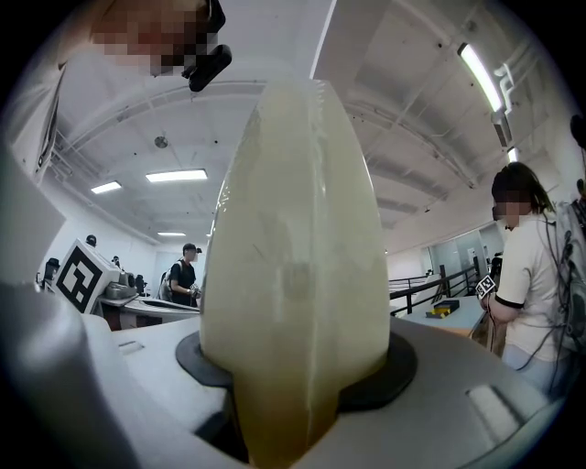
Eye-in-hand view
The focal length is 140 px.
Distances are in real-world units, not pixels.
- How far from the spot at pixel (394, 208) is the spot at pixel (380, 186)?
- 1.50 metres
- How far from the spot at pixel (208, 158) is the spot at pixel (193, 234)?
- 4.20 metres
- How far from the spot at pixel (377, 174) is the spot at pixel (414, 270)?
- 4.25 metres
- whether the spot at pixel (380, 186) is farther from the viewer than the spot at pixel (377, 174)
- Yes
- What's nearer the camera in this picture, the spot at pixel (394, 208) or the spot at pixel (208, 158)?
- The spot at pixel (208, 158)
- Is the spot at pixel (193, 234) farther from the camera than the spot at pixel (414, 270), or is it the other way around?
- The spot at pixel (193, 234)
